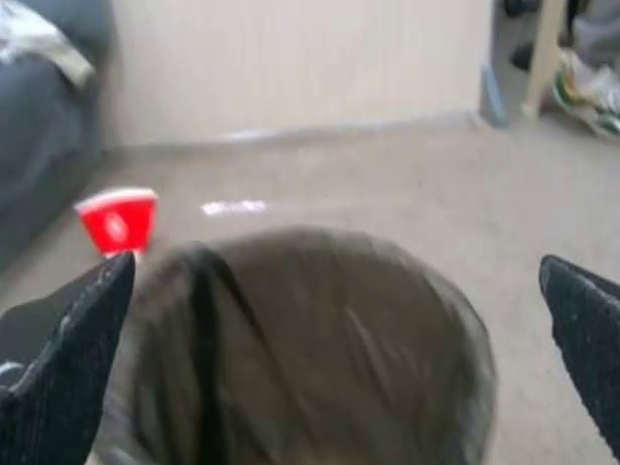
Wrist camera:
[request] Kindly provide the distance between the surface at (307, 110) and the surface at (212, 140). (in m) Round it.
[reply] 0.29 m
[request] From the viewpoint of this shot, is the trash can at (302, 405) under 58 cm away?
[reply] Yes
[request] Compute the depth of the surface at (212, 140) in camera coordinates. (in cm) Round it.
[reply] 149 cm
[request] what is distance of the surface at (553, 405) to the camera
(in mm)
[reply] 627 mm
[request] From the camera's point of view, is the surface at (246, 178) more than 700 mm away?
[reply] Yes
